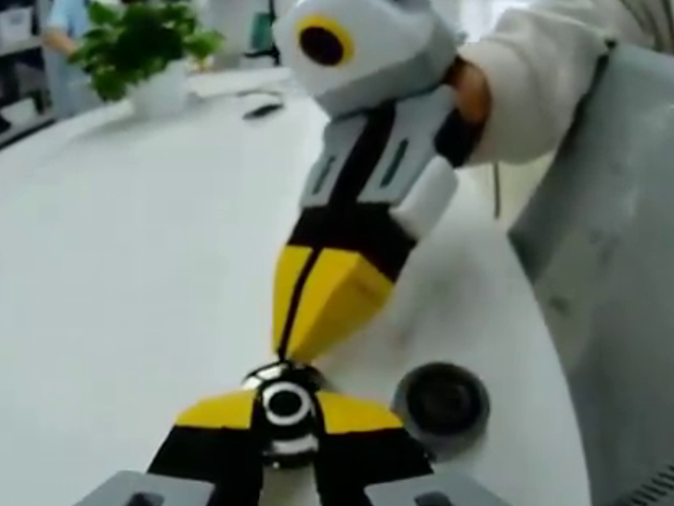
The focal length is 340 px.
[request] closer to camera: the green potted plant located at column 140, row 44 or the spot at column 373, row 67?
[reply] The spot at column 373, row 67
[request] Does the camera see the spot at column 511, row 232 at a greater distance than the spot at column 412, row 390?
[reply] Yes
[request] What's the z-distance of the spot at column 41, row 36 from the camera? Roughly is fine. Say it as you would aloud.
[reply] One thousand two hundred thirty-one millimetres
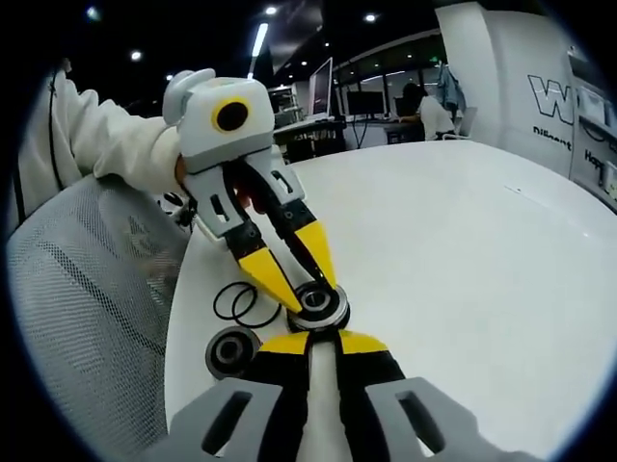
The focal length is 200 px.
[request] closer to camera: the spot at column 274, row 97 or the wheel located at column 320, row 303?
[reply] The wheel located at column 320, row 303
[request] Does the camera see the spot at column 426, row 358 at a greater distance than the spot at column 304, row 95?
[reply] No
[request] What's the z-distance of the spot at column 289, row 240 from the camera? Roughly is fine. Say it as you would aloud.
[reply] One hundred forty-six millimetres
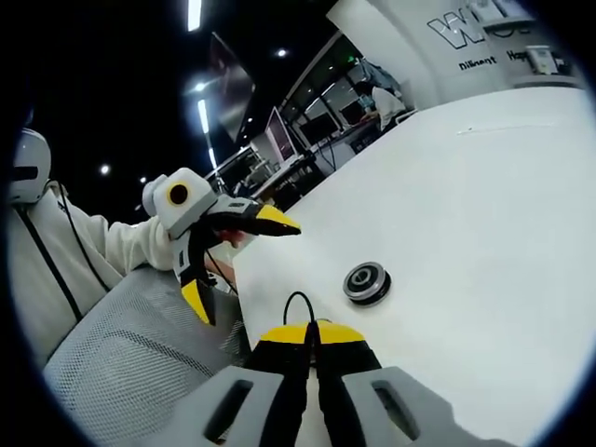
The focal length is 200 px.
[request] closer to camera: the spot at column 474, row 263 or the spot at column 182, row 92?
[reply] The spot at column 474, row 263
[request] Does the camera see the spot at column 413, row 314 at a greater distance than the spot at column 371, row 272?
[reply] No
[request] What's the z-distance of the spot at column 269, row 169 from the camera? Roughly is fine. Say it as you would aloud.
[reply] Four thousand two hundred sixty-nine millimetres
